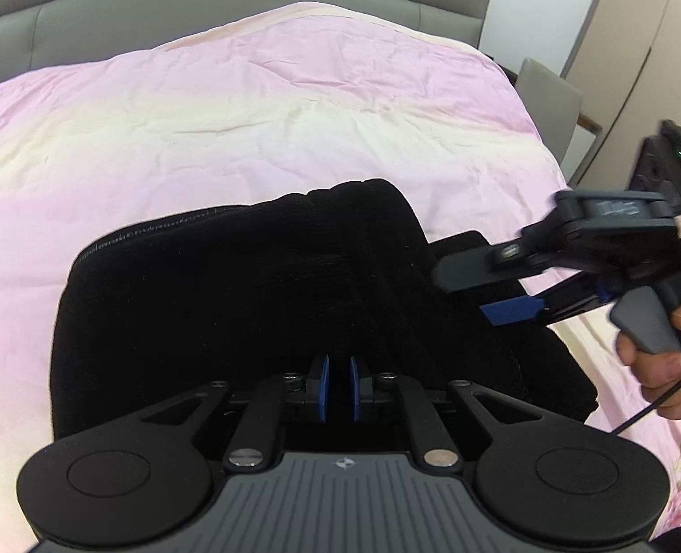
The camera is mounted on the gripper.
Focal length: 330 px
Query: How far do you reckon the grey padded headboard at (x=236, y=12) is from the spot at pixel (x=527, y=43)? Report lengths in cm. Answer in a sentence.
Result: From the grey padded headboard at (x=236, y=12) to the spot at pixel (x=527, y=43) it is 129.7 cm.
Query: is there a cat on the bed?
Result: no, there isn't
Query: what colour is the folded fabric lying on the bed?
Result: it's black.
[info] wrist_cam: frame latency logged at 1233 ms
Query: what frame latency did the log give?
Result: 1233 ms
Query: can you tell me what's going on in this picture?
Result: a gripper is held over a folded black piece of fabric on a bed with pink and cream bedding, and a hand on the right is holding another gripper-like device.
